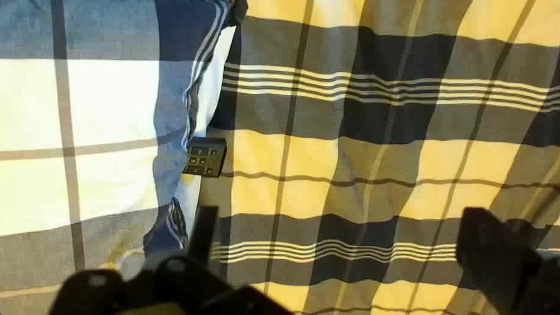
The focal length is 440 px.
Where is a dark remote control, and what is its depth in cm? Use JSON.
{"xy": [207, 149], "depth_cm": 54.0}
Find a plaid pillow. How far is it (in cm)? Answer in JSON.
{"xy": [32, 77], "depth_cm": 35.4}
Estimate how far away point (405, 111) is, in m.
0.633
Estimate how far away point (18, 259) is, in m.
0.411
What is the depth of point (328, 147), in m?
0.651
